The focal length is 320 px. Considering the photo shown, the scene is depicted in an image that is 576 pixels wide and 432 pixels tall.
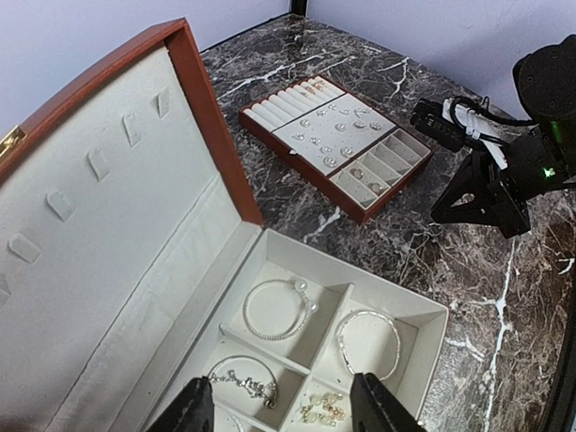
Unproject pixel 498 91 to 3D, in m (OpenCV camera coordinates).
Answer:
(0.452, -0.266, 0.555)

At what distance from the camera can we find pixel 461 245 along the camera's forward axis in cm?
33.7

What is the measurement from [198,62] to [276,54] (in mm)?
429

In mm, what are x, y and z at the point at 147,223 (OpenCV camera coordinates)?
(-82, 5, 175)

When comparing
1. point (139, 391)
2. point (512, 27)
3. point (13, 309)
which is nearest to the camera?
point (13, 309)

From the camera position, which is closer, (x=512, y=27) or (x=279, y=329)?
(x=279, y=329)

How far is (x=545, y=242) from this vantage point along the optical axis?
1.143 feet

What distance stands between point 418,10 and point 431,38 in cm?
6.8

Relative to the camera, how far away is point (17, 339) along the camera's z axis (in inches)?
4.16

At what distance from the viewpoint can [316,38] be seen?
58.5cm

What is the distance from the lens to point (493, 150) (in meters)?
0.245

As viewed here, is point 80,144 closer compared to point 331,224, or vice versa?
point 80,144

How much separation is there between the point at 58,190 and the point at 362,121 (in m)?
0.361

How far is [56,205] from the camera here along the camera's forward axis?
11.9 cm

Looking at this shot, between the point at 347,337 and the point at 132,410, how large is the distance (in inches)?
7.39

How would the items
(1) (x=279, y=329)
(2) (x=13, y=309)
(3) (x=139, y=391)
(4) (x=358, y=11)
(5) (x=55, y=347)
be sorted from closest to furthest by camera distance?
(2) (x=13, y=309) → (5) (x=55, y=347) → (3) (x=139, y=391) → (1) (x=279, y=329) → (4) (x=358, y=11)

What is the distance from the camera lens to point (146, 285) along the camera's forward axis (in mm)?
181

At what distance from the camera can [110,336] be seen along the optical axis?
16.0cm

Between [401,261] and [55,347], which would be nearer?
[55,347]

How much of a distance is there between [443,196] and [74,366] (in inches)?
13.38

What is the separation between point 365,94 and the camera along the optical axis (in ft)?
1.585

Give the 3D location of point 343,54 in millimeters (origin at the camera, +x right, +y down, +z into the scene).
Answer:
(107, -305, 555)

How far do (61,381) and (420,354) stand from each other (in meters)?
0.266
